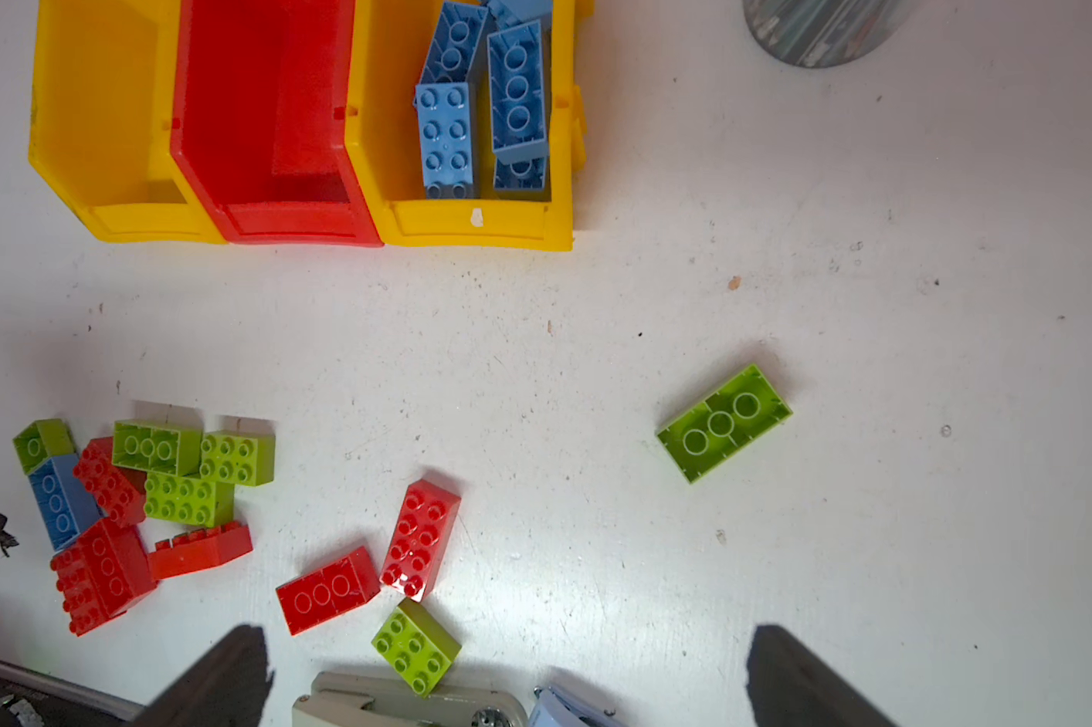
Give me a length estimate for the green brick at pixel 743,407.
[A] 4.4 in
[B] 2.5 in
B
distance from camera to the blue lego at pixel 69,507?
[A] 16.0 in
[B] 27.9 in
A
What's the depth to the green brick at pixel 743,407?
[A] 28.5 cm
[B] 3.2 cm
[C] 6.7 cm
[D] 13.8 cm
A
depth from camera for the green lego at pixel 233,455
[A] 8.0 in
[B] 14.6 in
B
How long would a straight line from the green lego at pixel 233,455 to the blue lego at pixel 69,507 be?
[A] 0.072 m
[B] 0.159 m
B
